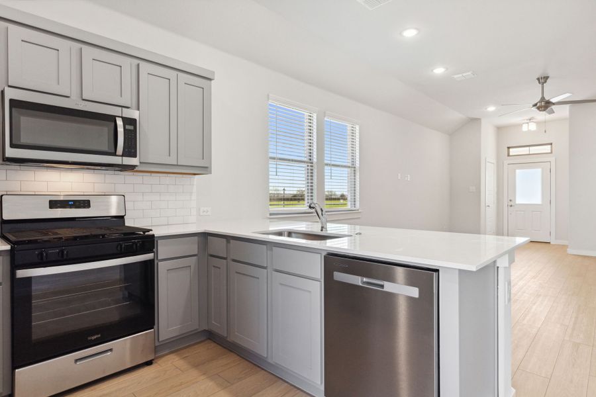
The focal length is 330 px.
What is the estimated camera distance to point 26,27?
6.95 ft

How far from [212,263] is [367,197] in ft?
11.7

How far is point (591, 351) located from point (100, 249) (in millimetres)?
3627

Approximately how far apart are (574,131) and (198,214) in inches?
286

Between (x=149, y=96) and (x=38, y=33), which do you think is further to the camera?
(x=149, y=96)

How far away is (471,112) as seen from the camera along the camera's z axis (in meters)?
7.21

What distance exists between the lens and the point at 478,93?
232 inches

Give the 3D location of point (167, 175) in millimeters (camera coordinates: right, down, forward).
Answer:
(-1247, -218, 3188)

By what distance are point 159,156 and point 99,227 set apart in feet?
2.35

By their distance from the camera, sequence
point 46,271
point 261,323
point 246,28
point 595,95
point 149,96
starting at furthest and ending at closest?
1. point 595,95
2. point 246,28
3. point 149,96
4. point 261,323
5. point 46,271

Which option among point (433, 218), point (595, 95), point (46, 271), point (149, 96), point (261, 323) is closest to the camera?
point (46, 271)

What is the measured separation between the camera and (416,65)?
15.0 ft

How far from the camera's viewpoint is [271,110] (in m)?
4.18

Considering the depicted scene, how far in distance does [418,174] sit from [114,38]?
6048 mm

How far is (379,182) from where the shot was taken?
19.7 ft

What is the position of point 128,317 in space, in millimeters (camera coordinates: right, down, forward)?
(-1143, 807, 2258)

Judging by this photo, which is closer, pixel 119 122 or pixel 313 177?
pixel 119 122

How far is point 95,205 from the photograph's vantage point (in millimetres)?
2594

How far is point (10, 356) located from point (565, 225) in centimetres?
1011

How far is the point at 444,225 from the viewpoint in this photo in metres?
8.17

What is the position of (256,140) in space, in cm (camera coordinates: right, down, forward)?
(-49, -69, 398)

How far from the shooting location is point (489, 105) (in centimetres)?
666

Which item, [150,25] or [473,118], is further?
[473,118]
